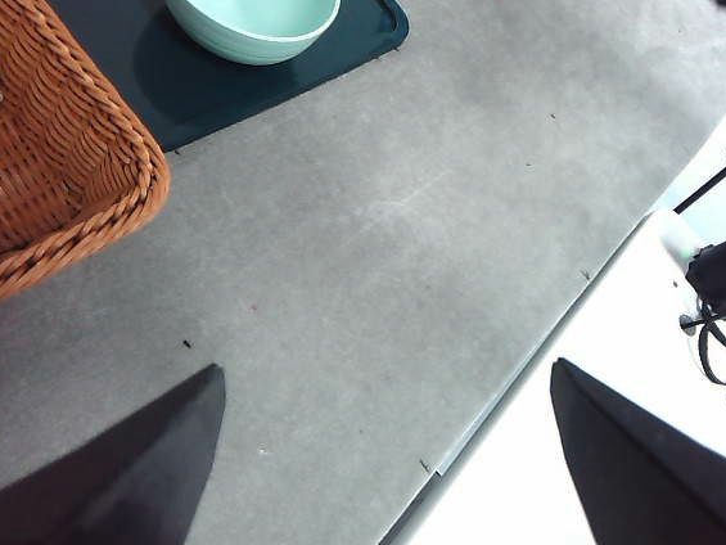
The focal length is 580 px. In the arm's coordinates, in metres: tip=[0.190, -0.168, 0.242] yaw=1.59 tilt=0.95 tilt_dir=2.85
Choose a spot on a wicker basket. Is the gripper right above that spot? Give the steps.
Wicker basket: at (70, 175)
Spot straight below the gripper: (227, 498)
Gap right in the image: about -0.109 m
Gap up in the image: about 0.154 m
Image right, in the arm's axes = (cos(yaw), sin(yaw)) = (cos(1.59), sin(1.59)) = (-0.019, 1.000)
Image up, in the arm's axes = (-sin(yaw), cos(yaw)) = (-1.000, -0.019)
Move = gap right * image right + gap up * image up = -0.109 * (-0.019, 1.000) + 0.154 * (-1.000, -0.019) = (-0.152, -0.112) m
New position = tip + move = (0.190, -0.168) + (-0.152, -0.112) = (0.038, -0.280) m
Length of the move = sqrt((-0.152)^2 + (-0.112)^2) = 0.189 m
Lined up (within 0.02 m)? 0.189 >= 0.02, so no
